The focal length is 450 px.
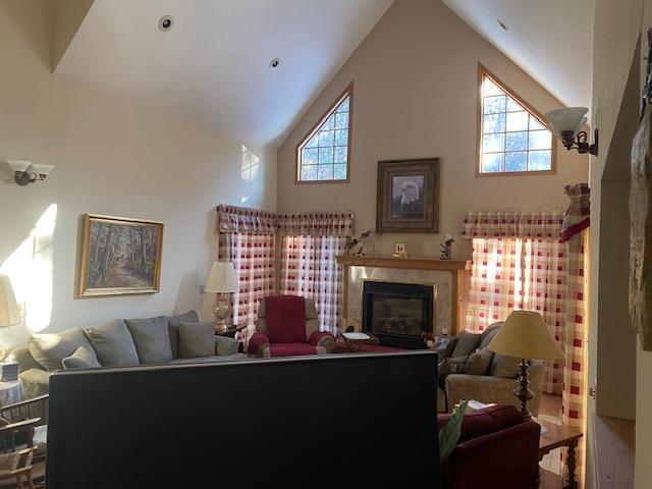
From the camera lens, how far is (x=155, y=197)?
561cm

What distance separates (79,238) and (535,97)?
599 centimetres

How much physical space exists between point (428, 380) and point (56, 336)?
13.6ft

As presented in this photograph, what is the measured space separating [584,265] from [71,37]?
5.30 meters

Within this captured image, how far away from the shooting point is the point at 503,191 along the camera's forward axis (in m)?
6.31

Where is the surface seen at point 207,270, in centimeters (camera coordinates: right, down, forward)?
(-171, 37, 646)

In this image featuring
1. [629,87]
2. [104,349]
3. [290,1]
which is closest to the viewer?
[629,87]

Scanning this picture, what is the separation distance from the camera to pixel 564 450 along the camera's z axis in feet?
12.8

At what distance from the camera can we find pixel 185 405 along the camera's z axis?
3.13 feet

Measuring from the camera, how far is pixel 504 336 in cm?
305

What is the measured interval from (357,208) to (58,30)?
4542 mm

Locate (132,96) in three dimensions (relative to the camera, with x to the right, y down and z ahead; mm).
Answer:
(-2255, -1731, 5246)

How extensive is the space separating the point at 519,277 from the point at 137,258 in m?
4.96

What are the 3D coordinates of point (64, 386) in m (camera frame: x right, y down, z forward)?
(-0.51, 0.28, 0.88)

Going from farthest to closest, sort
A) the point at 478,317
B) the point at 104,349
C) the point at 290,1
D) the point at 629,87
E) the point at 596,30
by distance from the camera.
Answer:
the point at 478,317 > the point at 290,1 > the point at 104,349 > the point at 596,30 > the point at 629,87

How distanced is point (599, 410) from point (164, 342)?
422cm

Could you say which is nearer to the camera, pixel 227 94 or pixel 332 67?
pixel 227 94

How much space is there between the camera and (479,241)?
6.43 m

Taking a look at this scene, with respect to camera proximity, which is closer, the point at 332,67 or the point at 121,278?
the point at 121,278

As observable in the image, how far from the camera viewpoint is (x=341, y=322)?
7.30 metres

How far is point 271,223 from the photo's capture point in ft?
25.1

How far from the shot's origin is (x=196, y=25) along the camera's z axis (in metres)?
4.87

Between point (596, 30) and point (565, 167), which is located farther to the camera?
point (565, 167)
